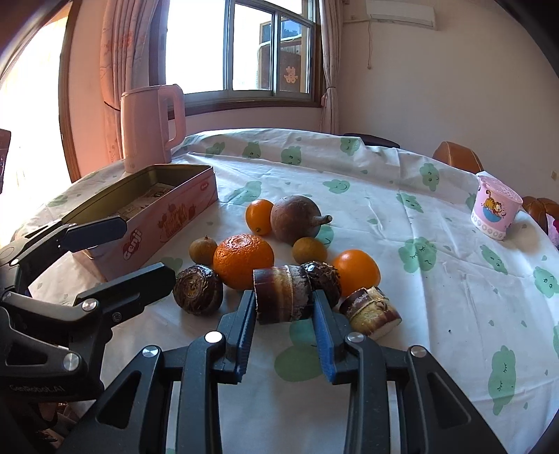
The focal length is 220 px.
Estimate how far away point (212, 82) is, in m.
1.150
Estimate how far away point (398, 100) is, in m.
1.694
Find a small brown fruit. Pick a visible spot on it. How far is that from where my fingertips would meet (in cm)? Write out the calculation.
Where the fingertips would meet: at (283, 299), depth ≈ 12.9 cm
Small brown fruit: at (296, 218), depth ≈ 18.4 cm
Forward = object depth - fingertip depth = 18.4 - 12.9 = 5.5 cm
Right of the fingertips ≈ 1.1 cm
Down from the fingertips ≈ -5.6 cm
Straight-line distance = √(forward² + right² + down²) = √(5.5² + 1.1² + (-5.6)²) = 7.9 cm
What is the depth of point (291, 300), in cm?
10.8
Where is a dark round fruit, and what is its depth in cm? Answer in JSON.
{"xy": [198, 289], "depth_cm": 13.5}
